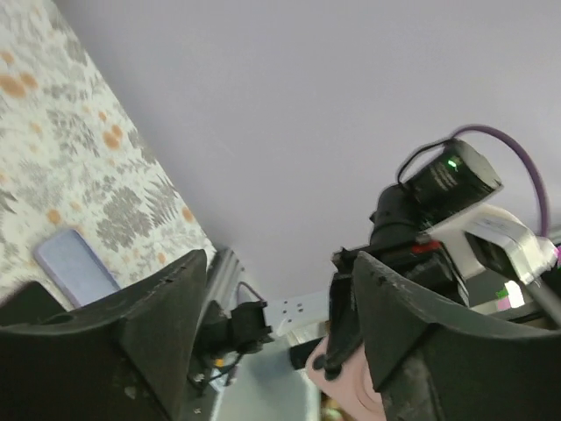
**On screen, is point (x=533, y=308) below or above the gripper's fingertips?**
Below.

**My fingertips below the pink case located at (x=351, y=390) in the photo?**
No.

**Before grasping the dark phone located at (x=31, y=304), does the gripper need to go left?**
Yes.

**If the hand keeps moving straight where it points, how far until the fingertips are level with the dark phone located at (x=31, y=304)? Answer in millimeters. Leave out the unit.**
94

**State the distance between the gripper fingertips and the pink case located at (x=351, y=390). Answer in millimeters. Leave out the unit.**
151

